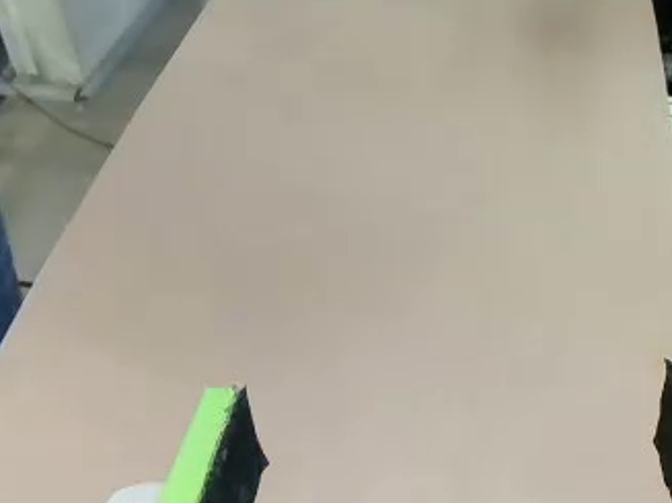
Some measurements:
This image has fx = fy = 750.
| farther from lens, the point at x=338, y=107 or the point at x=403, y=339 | the point at x=338, y=107 |
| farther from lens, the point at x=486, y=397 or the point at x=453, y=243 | the point at x=453, y=243 |
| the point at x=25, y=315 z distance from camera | 65.4 centimetres |
